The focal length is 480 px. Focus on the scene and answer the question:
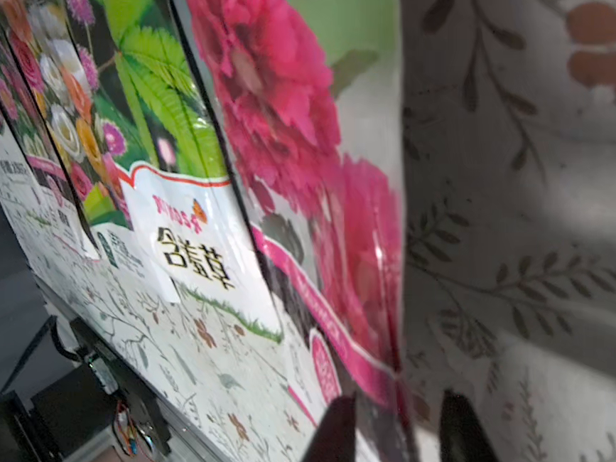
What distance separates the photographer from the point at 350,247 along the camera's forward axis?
0.10 meters

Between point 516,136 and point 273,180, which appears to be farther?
point 273,180

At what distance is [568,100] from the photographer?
6.9 cm

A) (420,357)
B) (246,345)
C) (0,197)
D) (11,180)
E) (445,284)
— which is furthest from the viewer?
(0,197)

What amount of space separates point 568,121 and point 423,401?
96 mm

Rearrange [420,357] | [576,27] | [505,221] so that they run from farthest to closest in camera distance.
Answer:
[420,357], [505,221], [576,27]

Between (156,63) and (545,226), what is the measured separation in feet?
0.45

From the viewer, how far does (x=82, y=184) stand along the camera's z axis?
32.0 cm

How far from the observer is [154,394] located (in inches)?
18.08

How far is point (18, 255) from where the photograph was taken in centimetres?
74.9

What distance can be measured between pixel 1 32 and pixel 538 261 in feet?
1.11

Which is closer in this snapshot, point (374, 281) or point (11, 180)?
point (374, 281)

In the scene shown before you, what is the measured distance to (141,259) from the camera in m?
0.29

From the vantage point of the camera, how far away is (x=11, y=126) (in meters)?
0.42

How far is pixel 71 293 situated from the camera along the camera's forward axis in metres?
0.56

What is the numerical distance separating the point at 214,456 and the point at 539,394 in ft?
1.04

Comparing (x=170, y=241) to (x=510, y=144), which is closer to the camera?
(x=510, y=144)

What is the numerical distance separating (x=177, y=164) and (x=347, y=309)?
11.0cm

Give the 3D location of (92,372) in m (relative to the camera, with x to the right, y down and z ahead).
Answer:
(-0.197, 0.120, 0.531)

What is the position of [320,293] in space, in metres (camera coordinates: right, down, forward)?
(0.004, 0.014, 0.130)

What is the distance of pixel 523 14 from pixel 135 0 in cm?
13.5

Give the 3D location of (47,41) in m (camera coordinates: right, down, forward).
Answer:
(-0.124, -0.088, 0.252)

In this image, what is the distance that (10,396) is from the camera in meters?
0.50
